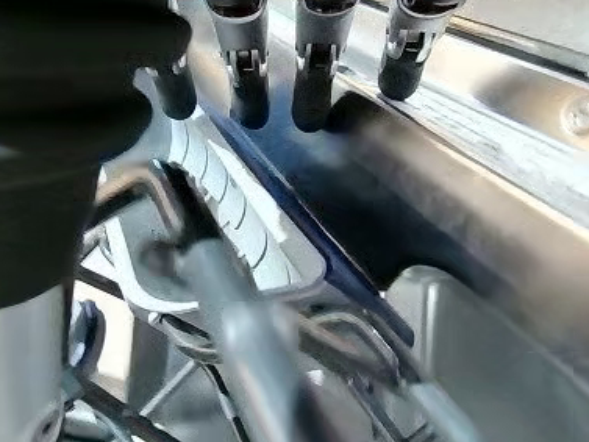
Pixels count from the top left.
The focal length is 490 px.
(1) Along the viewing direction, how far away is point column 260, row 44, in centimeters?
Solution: 16 centimeters
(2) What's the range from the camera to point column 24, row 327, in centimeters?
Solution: 8 centimeters
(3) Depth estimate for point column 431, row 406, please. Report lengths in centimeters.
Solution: 15 centimeters
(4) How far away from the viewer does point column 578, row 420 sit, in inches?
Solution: 6 inches
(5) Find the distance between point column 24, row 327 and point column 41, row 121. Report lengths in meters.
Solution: 0.04 meters
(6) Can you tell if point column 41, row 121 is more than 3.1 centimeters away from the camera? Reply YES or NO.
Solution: YES
